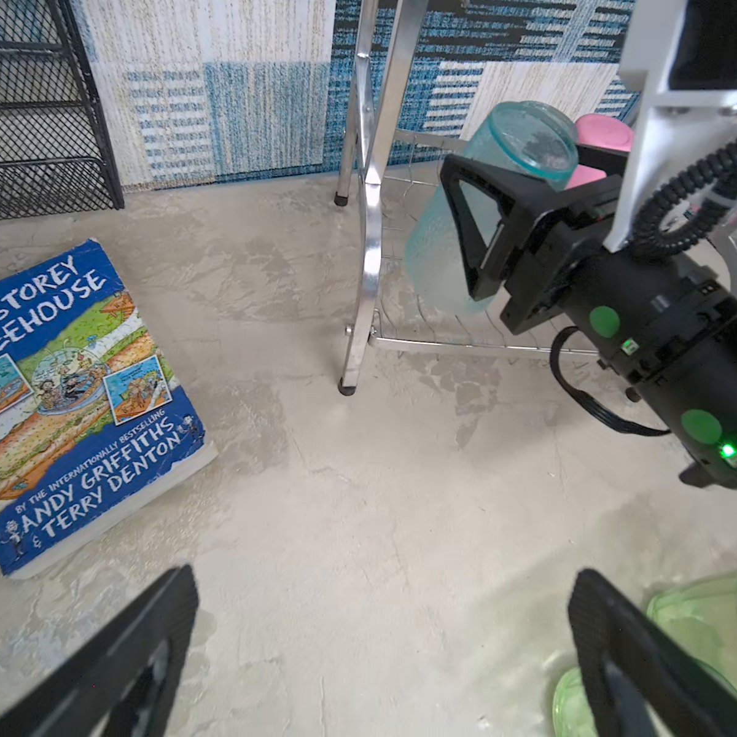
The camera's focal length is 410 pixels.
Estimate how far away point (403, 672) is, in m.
0.277
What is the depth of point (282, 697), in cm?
25.6
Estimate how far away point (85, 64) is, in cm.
32.7
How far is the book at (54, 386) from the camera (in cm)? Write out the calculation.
Physical size ≈ 19.9 cm
Edges: (7, 277), (114, 523)
Apparent size = √((114 - 7)² + (523 - 277)²) = 268 px
Distance = focal length · physical size / apparent size = 410 · 19.9 / 268 = 30.4 cm
